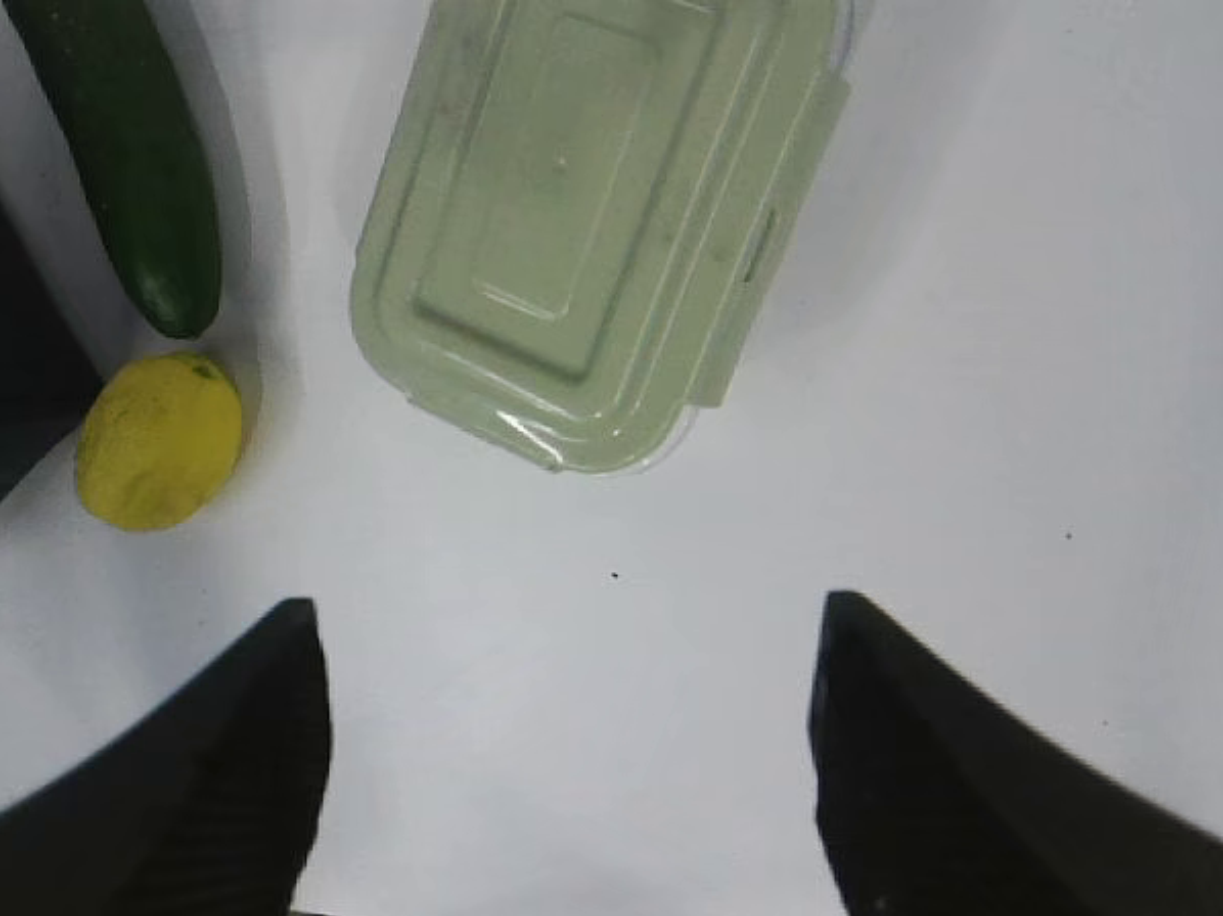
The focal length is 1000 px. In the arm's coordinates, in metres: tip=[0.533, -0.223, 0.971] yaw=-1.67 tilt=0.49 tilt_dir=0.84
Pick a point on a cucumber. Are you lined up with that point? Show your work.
Cucumber: at (103, 62)
Spot straight below the gripper: (801, 455)
Offset right in the picture ≈ -0.220 m
Offset up in the picture ≈ 0.119 m
Picture right, in the arm's axes = (cos(yaw), sin(yaw)) = (cos(-1.67), sin(-1.67)) = (-0.099, -0.995)
Picture up, in the arm's axes = (-sin(yaw), cos(yaw)) = (0.995, -0.099)
Move = offset right × picture right + offset up × picture up = -0.220 × (-0.099, -0.995) + 0.119 × (0.995, -0.099) = (0.140, 0.207) m
New position = tip + move = (0.533, -0.223) + (0.140, 0.207) = (0.673, -0.016) m
Length of the move = √(0.140² + 0.207²) = 0.250 m
Lined up (within 0.02 m)? 0.250 ≥ 0.02, so no
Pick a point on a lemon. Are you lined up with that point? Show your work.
Lemon: at (162, 430)
Spot straight below the gripper: (801, 455)
Offset right in the picture ≈ -0.198 m
Offset up in the picture ≈ 0.002 m
Picture right, in the arm's axes = (cos(yaw), sin(yaw)) = (cos(-1.67), sin(-1.67)) = (-0.099, -0.995)
Picture up, in the arm's axes = (-sin(yaw), cos(yaw)) = (0.995, -0.099)
Move = offset right × picture right + offset up × picture up = -0.198 × (-0.099, -0.995) + 0.002 × (0.995, -0.099) = (0.022, 0.197) m
New position = tip + move = (0.533, -0.223) + (0.022, 0.197) = (0.555, -0.026) m
Length of the move = √(0.022² + 0.197²) = 0.198 m
Lined up (within 0.02 m)? 0.198 ≥ 0.02, so no
